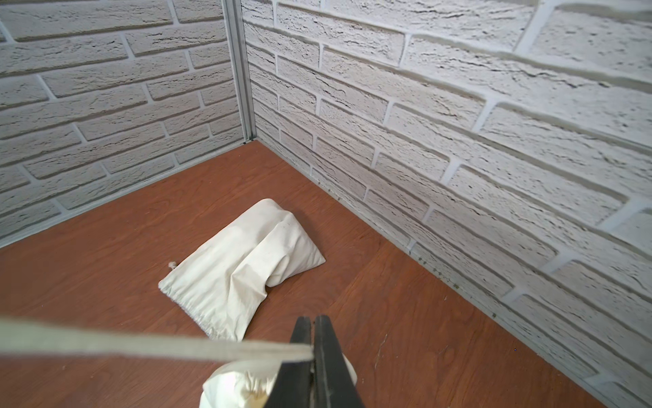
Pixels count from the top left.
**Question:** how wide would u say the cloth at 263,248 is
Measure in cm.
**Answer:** I'd put it at 13.2 centimetres.

